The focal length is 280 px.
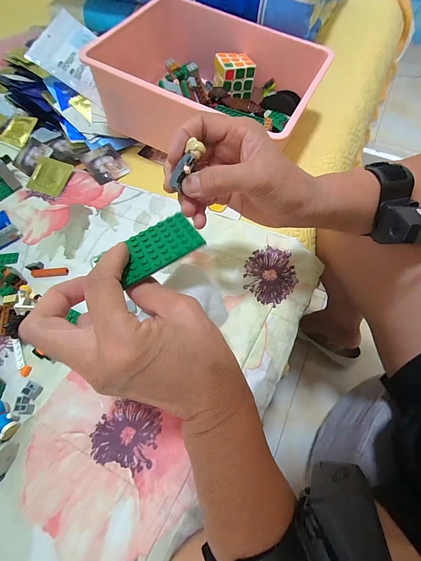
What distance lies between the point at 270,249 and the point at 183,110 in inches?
8.36

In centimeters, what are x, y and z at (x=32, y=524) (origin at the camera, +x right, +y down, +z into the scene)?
(-16.1, 22.1, 25.5)

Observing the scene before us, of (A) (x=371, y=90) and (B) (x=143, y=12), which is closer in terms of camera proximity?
(B) (x=143, y=12)

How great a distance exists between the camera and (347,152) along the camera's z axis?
51.0 cm

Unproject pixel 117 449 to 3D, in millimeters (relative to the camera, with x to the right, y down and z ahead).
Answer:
(-92, 168, 279)

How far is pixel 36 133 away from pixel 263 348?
1.785ft

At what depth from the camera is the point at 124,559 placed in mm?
235

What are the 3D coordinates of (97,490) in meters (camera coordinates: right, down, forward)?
(-0.105, 0.195, 0.262)

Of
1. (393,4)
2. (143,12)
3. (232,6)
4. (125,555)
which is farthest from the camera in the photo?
(393,4)

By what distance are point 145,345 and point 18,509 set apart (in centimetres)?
25.4

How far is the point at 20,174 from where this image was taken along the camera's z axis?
18.44 inches

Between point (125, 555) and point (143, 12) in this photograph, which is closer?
point (125, 555)

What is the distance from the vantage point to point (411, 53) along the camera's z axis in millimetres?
1247

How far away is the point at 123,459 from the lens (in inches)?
10.77

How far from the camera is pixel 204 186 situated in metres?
0.22

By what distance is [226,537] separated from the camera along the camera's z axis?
0.15 metres

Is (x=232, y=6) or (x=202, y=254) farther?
(x=232, y=6)

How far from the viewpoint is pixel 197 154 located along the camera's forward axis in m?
0.22

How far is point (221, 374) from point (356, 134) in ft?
1.87

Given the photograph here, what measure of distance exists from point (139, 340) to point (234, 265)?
0.24 meters

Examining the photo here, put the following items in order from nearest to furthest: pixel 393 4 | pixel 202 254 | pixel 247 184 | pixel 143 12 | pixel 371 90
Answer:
pixel 247 184
pixel 202 254
pixel 143 12
pixel 371 90
pixel 393 4

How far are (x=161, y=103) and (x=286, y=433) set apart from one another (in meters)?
0.70

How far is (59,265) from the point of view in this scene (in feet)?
1.27
